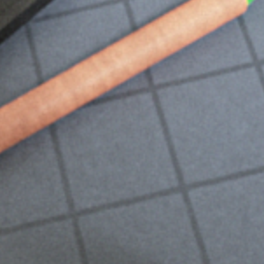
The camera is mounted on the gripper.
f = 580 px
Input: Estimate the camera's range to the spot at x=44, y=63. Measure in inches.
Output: 5.0 in
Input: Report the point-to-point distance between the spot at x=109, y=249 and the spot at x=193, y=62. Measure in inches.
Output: 1.8 in
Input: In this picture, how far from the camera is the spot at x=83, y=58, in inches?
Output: 5.1 in
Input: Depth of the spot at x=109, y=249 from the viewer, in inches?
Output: 4.5 in
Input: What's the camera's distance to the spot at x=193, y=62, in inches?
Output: 5.1 in
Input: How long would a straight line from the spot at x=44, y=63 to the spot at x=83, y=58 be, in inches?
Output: 0.3 in
